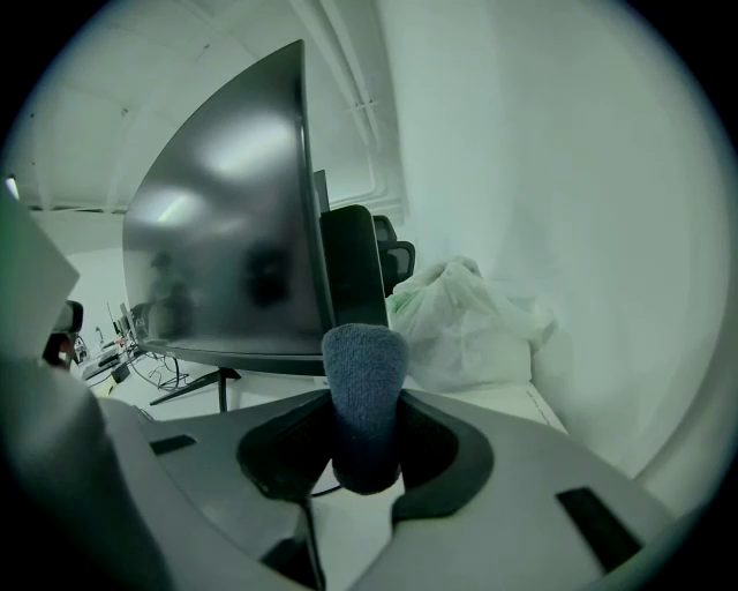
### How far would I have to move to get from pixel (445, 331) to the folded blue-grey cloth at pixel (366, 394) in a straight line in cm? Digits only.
18.3

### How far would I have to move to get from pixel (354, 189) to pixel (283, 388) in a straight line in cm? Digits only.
317.9

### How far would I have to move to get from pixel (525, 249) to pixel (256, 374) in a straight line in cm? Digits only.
53.4

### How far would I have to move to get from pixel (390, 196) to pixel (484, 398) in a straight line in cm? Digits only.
321.7

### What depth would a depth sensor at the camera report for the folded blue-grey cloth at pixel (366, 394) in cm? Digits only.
7.5

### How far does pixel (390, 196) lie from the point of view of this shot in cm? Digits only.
274.9

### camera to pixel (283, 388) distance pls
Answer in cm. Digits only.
27.0

